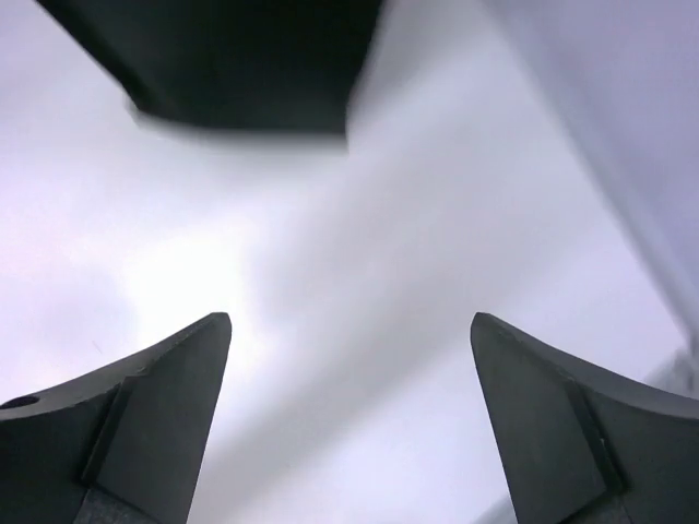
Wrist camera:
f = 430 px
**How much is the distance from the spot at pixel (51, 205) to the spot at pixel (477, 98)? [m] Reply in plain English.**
The 3D distance between the spot at pixel (51, 205) and the spot at pixel (477, 98) comes to 0.403 m.

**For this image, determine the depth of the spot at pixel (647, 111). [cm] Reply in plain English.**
Relative to the camera, the spot at pixel (647, 111) sits at a depth of 43.6 cm.

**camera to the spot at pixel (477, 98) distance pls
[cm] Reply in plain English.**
Seen from the camera, the spot at pixel (477, 98) lies at a depth of 41.9 cm.

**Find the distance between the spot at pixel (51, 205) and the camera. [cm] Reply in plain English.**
The range from the camera to the spot at pixel (51, 205) is 36.6 cm.

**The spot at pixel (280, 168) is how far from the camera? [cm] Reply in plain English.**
The depth of the spot at pixel (280, 168) is 39.4 cm.

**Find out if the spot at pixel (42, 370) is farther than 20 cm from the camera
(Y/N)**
Y

